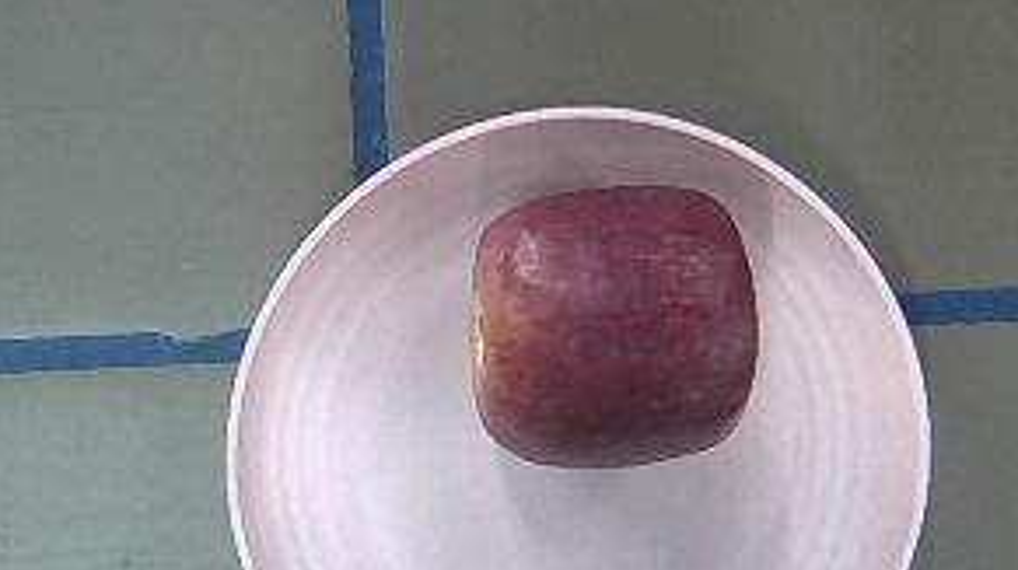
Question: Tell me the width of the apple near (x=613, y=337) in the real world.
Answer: 69 mm.

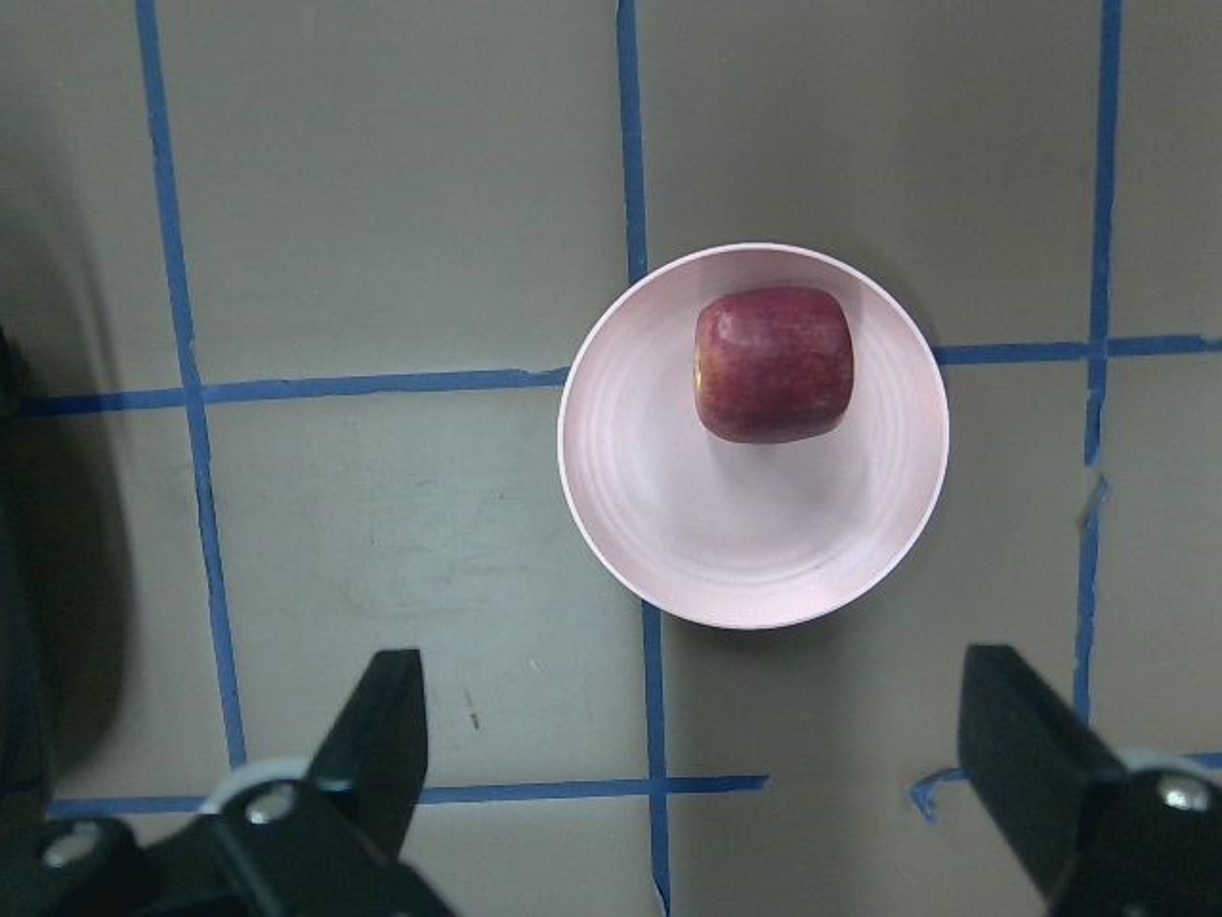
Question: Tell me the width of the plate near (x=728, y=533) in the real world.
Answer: 196 mm.

